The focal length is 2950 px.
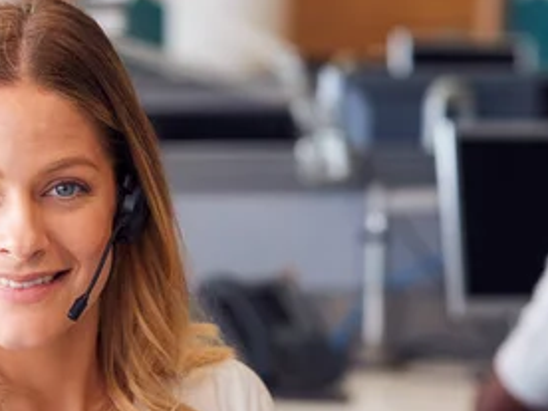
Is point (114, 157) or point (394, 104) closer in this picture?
point (114, 157)

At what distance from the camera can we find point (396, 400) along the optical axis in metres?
5.12

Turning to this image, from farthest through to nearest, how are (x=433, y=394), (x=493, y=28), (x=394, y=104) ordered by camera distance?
1. (x=493, y=28)
2. (x=394, y=104)
3. (x=433, y=394)

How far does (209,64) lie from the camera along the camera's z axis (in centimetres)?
1255

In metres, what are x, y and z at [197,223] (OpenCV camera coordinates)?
(-0.14, 0.03, 5.36)

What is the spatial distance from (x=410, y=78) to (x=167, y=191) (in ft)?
21.0

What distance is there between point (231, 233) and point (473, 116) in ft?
8.75

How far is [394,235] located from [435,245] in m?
0.15

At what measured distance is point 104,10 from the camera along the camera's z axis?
234 inches

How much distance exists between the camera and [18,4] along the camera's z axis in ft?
7.02

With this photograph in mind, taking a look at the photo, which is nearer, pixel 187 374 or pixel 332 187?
pixel 187 374

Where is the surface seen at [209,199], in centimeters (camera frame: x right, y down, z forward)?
(-12, -1, 536)

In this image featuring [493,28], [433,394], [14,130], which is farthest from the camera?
[493,28]

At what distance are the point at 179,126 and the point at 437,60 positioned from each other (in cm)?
485

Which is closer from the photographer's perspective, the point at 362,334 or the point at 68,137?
the point at 68,137

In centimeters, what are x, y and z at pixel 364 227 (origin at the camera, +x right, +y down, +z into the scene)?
(17, 4, 560)

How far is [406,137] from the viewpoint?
842 centimetres

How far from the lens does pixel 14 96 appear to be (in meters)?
2.02

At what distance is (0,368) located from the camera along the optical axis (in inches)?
83.1

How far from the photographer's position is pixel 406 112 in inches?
333

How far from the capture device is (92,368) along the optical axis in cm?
221

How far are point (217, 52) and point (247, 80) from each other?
127 cm

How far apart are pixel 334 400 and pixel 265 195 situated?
607 millimetres
